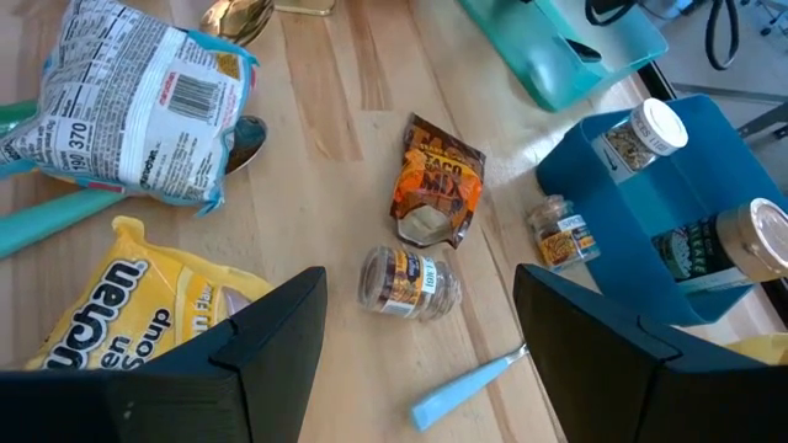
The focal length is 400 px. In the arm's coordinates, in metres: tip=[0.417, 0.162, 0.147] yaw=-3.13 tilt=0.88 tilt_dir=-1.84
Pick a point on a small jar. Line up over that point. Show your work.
Small jar: at (409, 283)
Going straight down, the gripper lands at: (328, 361)
Error right in the image ≈ 0.038 m
Error up in the image ≈ 0.042 m
Image right, in the arm's axes = (cos(yaw), sin(yaw)) = (cos(-3.13), sin(-3.13)) = (-1.000, -0.012)
Image up, in the arm's axes = (-sin(yaw), cos(yaw)) = (0.012, -1.000)
Move = error right × image right + error up × image up = 0.038 × (-1.000, -0.012) + 0.042 × (0.012, -1.000) = (-0.037, -0.042) m
New position = tip + move = (0.417, 0.162) + (-0.037, -0.042) = (0.380, 0.120) m
Length of the move = √((-0.037)² + (-0.042)²) = 0.056 m
Lined up before moving (within 0.02 m)? 0.056 ≥ 0.02, so no
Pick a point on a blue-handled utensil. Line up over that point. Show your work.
Blue-handled utensil: at (468, 384)
Going straight down, the gripper lands at: (328, 361)
Error right in the image ≈ 0.092 m
Error up in the image ≈ -0.011 m
Image right, in the arm's axes = (cos(yaw), sin(yaw)) = (cos(-3.13), sin(-3.13)) = (-1.000, -0.012)
Image up, in the arm's axes = (-sin(yaw), cos(yaw)) = (0.012, -1.000)
Move = error right × image right + error up × image up = 0.092 × (-1.000, -0.012) + (-0.011) × (0.012, -1.000) = (-0.092, 0.010) m
New position = tip + move = (0.417, 0.162) + (-0.092, 0.010) = (0.325, 0.172) m
Length of the move = √((-0.092)² + 0.010²) = 0.093 m
Lined up before moving (within 0.02 m)? 0.093 ≥ 0.02, so no
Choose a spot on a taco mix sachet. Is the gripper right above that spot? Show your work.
Taco mix sachet: at (430, 185)
Going straight down, the gripper lands at: (328, 361)
Error right in the image ≈ 0.062 m
Error up in the image ≈ 0.123 m
Image right, in the arm's axes = (cos(yaw), sin(yaw)) = (cos(-3.13), sin(-3.13)) = (-1.000, -0.012)
Image up, in the arm's axes = (-sin(yaw), cos(yaw)) = (0.012, -1.000)
Move = error right × image right + error up × image up = 0.062 × (-1.000, -0.012) + 0.123 × (0.012, -1.000) = (-0.061, -0.124) m
New position = tip + move = (0.417, 0.162) + (-0.061, -0.124) = (0.356, 0.038) m
Length of the move = √((-0.061)² + (-0.124)²) = 0.138 m
Lined up (within 0.02 m)? 0.138 ≥ 0.02, so no
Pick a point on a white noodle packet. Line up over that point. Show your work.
White noodle packet: at (140, 105)
Going straight down, the gripper lands at: (328, 361)
Error right in the image ≈ -0.117 m
Error up in the image ≈ 0.110 m
Image right, in the arm's axes = (cos(yaw), sin(yaw)) = (cos(-3.13), sin(-3.13)) = (-1.000, -0.012)
Image up, in the arm's axes = (-sin(yaw), cos(yaw)) = (0.012, -1.000)
Move = error right × image right + error up × image up = -0.117 × (-1.000, -0.012) + 0.110 × (0.012, -1.000) = (0.118, -0.109) m
New position = tip + move = (0.417, 0.162) + (0.118, -0.109) = (0.535, 0.053) m
Length of the move = √(0.118² + (-0.109)²) = 0.161 m
Lined up before moving (within 0.02 m)? 0.161 ≥ 0.02, so no
